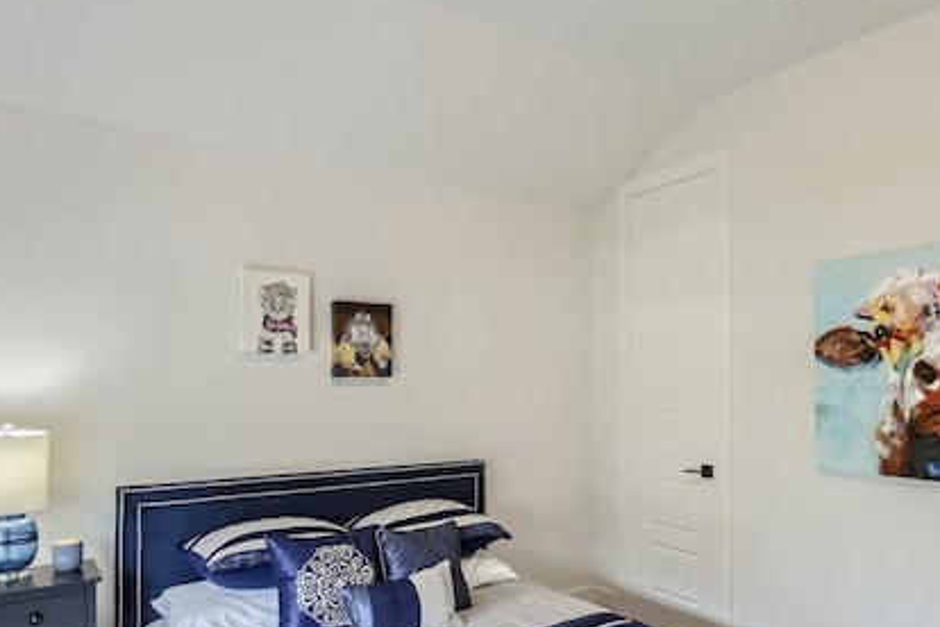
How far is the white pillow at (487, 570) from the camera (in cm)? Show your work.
Opposite edges: (467, 585), (517, 574)
Physical size ~ 21.9 cm
Size in the image = sqrt((517 - 467)**2 + (585 - 574)**2) = 51 px
Focal length ~ 720 px
Distance = focal length * physical size / size in the image = 720 * 21.9 / 51 = 309.2 cm
